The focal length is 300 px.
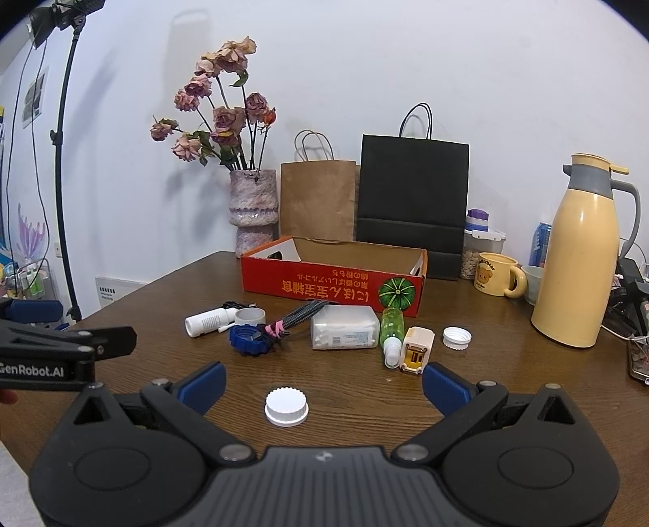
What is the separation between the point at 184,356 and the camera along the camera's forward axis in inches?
13.93

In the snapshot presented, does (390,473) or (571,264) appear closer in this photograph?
(390,473)

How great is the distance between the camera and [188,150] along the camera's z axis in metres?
0.622

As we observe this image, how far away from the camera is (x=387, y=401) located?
29.3cm

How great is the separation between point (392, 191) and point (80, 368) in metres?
0.676

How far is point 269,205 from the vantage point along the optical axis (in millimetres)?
759

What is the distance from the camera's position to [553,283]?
396mm

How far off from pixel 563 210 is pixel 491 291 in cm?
26.3

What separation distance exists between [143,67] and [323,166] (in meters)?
0.876

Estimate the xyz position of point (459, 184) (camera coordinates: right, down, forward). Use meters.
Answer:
(0.307, -0.249, 0.614)

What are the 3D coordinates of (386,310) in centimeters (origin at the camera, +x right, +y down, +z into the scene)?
(9.0, 2.7, 44.4)

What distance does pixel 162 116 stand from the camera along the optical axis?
81.4 cm

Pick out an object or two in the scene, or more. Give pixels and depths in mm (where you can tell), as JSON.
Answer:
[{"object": "cream charger", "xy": [416, 351], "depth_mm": 328}, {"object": "clear cotton-swab box", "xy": [345, 333]}, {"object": "white cap", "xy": [457, 337], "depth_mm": 387}, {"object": "open red cardboard box", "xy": [325, 280], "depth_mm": 510}, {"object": "blue lid", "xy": [248, 341], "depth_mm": 355}, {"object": "green spray bottle", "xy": [390, 333], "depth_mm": 379}]

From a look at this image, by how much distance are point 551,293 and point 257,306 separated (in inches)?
20.04

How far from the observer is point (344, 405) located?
0.944 ft

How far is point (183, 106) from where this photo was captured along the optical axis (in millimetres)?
619

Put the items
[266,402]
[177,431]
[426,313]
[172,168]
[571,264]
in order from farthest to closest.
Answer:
[172,168] → [426,313] → [571,264] → [266,402] → [177,431]

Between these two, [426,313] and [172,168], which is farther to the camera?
[172,168]
